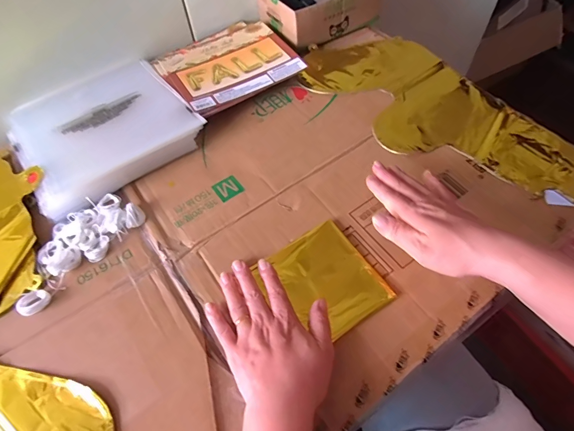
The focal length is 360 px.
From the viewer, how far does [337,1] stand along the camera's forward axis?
59.0 centimetres

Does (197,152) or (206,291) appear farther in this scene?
(197,152)

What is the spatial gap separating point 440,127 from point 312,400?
410 millimetres

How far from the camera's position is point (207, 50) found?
611 millimetres

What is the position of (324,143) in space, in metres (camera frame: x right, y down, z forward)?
(0.052, -0.100, 0.503)

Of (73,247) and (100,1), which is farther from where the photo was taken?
(100,1)

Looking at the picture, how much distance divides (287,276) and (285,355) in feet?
0.323

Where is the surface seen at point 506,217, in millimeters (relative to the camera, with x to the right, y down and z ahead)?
(264, 2, 433)

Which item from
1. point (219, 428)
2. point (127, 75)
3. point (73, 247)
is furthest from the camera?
point (127, 75)

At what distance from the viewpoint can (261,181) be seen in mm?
474

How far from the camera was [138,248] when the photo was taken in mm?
432

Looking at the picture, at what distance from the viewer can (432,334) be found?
1.205 ft

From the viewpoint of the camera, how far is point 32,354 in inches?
14.47

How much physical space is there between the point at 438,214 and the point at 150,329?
0.315m

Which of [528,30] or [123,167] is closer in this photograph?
[123,167]

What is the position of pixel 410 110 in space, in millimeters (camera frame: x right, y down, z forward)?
(180, -153, 526)

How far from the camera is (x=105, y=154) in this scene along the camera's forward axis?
1.588 feet

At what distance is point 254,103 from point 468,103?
1.060 ft

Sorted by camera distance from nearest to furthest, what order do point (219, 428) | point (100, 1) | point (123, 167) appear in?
1. point (219, 428)
2. point (123, 167)
3. point (100, 1)

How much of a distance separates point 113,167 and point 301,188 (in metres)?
0.250

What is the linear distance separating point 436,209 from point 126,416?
35.4 cm

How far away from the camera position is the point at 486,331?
26.70 inches

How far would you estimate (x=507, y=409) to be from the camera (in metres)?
0.435
